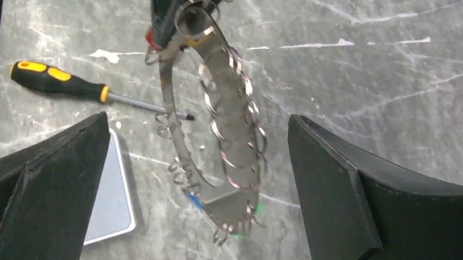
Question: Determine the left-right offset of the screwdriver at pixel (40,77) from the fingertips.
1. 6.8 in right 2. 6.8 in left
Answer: 2

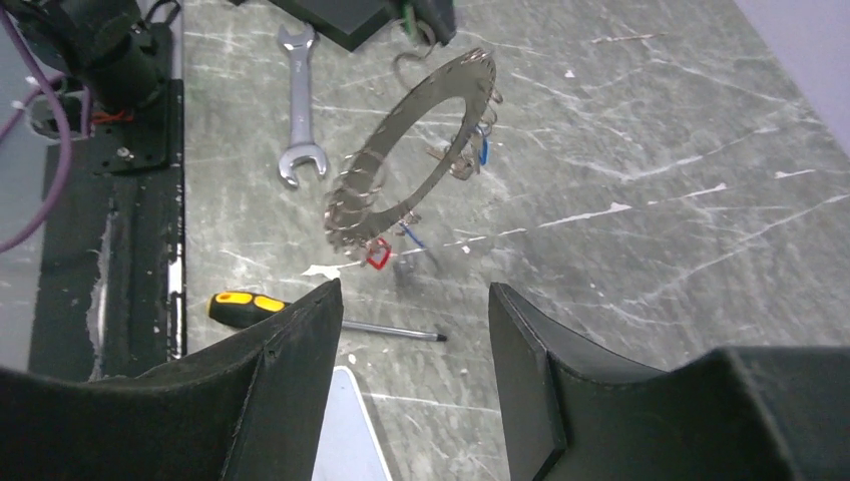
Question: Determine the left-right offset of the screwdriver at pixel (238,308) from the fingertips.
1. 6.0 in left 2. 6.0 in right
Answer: 1

